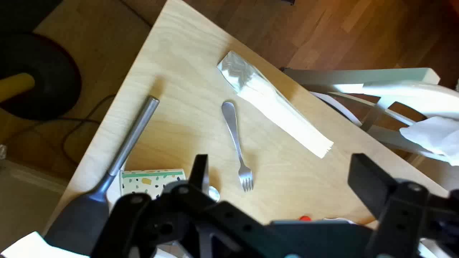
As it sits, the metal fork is 19 millimetres tall.
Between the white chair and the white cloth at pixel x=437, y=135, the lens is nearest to the white chair.
